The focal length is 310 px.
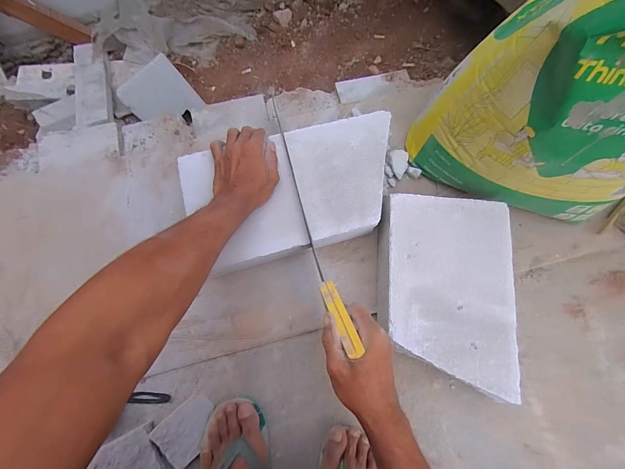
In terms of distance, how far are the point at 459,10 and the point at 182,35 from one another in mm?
793

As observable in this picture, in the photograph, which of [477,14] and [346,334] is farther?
[477,14]

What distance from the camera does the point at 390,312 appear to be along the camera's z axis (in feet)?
1.528

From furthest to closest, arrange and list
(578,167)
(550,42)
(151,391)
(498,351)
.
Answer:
(151,391)
(498,351)
(578,167)
(550,42)

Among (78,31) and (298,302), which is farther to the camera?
(78,31)

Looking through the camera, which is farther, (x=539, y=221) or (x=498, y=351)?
(x=539, y=221)

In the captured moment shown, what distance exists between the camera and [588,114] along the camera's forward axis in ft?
1.068

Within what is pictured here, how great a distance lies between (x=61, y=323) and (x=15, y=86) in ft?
3.545

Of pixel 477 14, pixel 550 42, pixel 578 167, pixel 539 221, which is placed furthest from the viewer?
pixel 477 14

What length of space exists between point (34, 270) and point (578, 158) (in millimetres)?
843

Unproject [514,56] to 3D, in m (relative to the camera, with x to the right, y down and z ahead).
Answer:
(0.232, -0.204, 0.355)

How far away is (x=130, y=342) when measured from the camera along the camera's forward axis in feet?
0.803

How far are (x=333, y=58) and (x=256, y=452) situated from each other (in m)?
0.942

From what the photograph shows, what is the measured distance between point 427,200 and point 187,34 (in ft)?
2.907

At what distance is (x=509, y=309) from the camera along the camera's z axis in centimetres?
47.0

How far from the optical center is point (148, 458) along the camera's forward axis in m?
0.466

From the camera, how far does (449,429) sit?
1.654ft

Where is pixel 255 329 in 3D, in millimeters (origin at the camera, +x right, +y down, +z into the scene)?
(-97, 162, 528)

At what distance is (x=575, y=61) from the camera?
11.51 inches

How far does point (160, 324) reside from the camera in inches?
11.01

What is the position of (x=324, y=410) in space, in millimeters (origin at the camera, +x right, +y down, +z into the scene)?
(20, 287, 505)

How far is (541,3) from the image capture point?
37.9 centimetres

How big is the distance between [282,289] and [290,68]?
0.680 m
